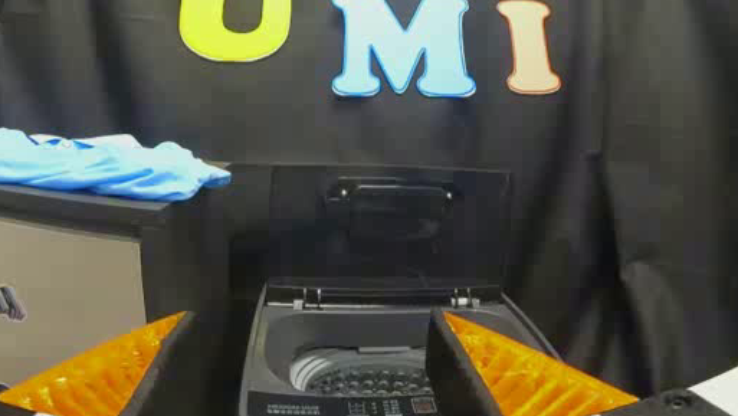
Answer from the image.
what is distance of pixel column 528, row 295 to the camera -> The picture puts pixel column 528, row 295 at a depth of 1352mm.
Is the camera more than 800mm away from pixel column 656, row 20? Answer yes or no. -> Yes.
Give me the depth of pixel column 442, row 25. -> The z-distance from the camera to pixel column 442, row 25 is 1144mm.
Are the camera and pixel column 685, row 304 separated by more than 1700mm? Answer yes or no. -> No.
What's the depth to pixel column 151, row 51? -> Pixel column 151, row 51 sits 1020mm from the camera.
How far into the scene is pixel column 285, row 30, counting from the camera? -> The range from the camera to pixel column 285, row 30 is 1098mm.
How far is pixel column 282, row 110 from me, looking through this camera? -> Along the camera's viewing axis, pixel column 282, row 110 is 1126mm out.
